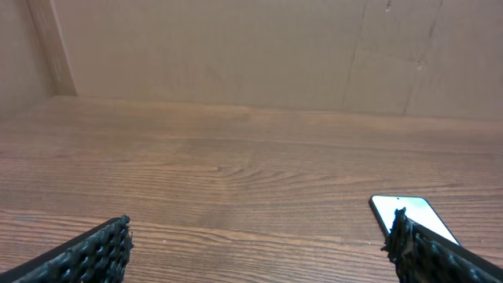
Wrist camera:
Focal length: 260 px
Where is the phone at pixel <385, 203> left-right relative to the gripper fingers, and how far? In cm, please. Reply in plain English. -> To line the gripper up with the phone at pixel <385, 203>, it needs to move 17.6 cm right.
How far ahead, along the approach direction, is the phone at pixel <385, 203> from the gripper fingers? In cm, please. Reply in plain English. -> Looking down the gripper's axis, the fingertips are behind the phone at pixel <385, 203> by 19.4 cm.
